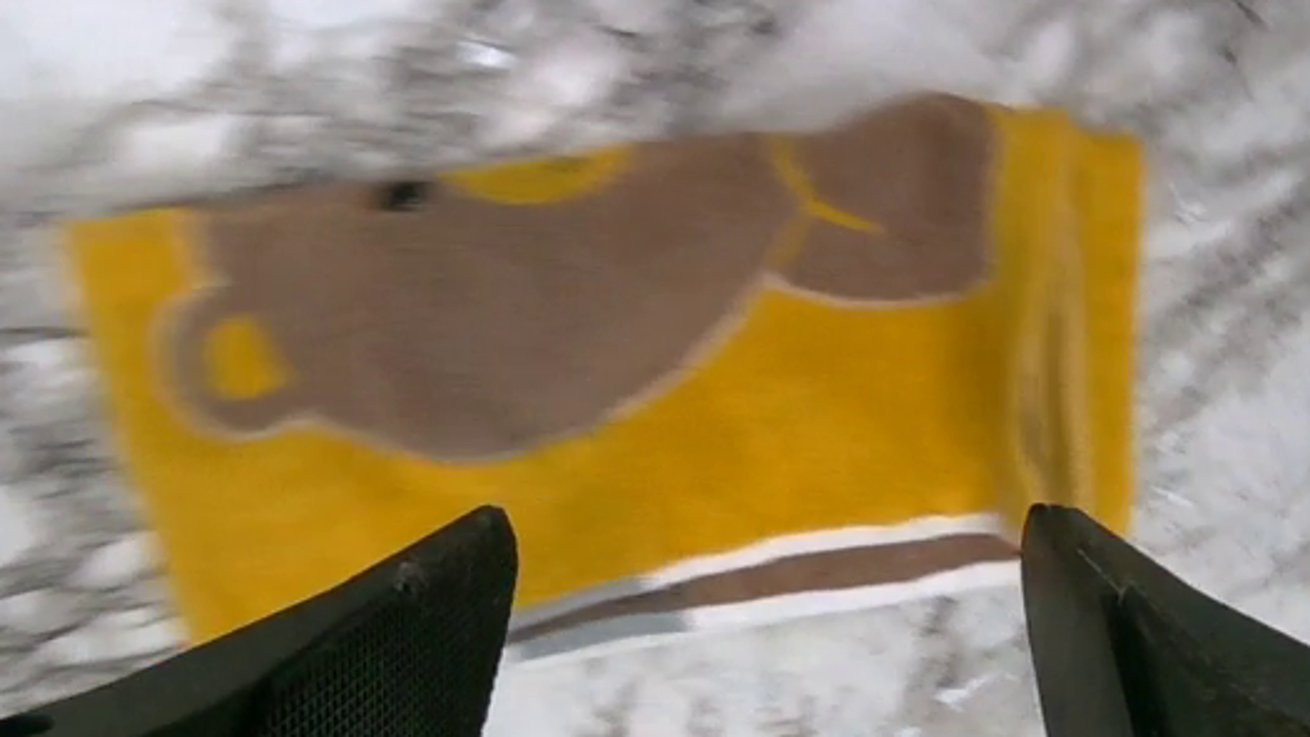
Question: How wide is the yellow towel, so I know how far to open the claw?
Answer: 10.8 centimetres

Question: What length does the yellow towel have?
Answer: 25.2 centimetres

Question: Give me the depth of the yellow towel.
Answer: 27.1 centimetres

